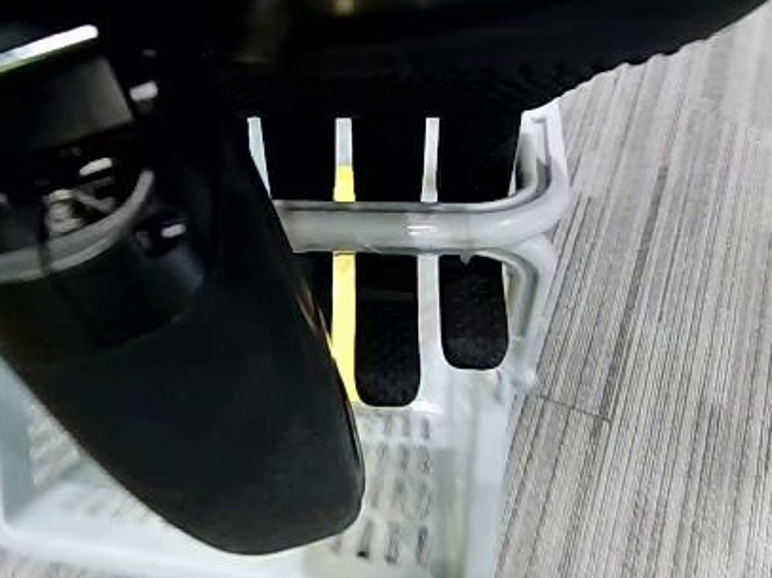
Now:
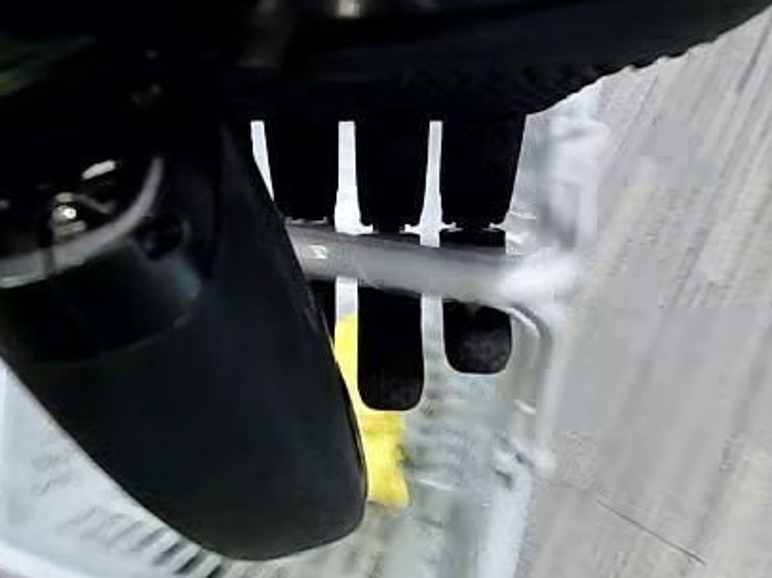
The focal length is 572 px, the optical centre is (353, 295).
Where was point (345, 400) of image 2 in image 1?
on the gripper
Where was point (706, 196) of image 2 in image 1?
[575, 131]
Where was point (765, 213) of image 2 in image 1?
[629, 136]
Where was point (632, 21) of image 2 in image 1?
on the gripper
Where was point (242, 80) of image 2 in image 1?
on the gripper
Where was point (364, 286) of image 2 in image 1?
on the gripper
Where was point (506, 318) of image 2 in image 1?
on the gripper
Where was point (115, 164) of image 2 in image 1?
on the gripper
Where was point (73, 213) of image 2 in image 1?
on the gripper
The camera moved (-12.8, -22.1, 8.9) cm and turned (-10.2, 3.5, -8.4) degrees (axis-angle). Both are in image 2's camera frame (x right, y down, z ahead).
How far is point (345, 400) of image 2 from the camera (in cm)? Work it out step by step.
In image 1: it moves with the camera, so can't triangulate
Depth ≈ 8.0 cm
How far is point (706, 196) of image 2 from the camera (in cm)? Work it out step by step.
In image 1: (575, 131)
Lens distortion: small
Corrected for the turn = (575, 131) rotated by (10.2, -3.5, 8.4) degrees = (578, 54)
Shift in y = 54 - 196 = -142 px
Pixels from centre = 54 - 295 = -241 px
Depth = (focal length · move down - pixels from centre · move ahead) / shift = (572 · (-22.1) - (-241) · 8.9) / (-142) = (-12641.2 - (-2144.9)) / (-142) = -10496.3 / (-142) = 73.9 cm
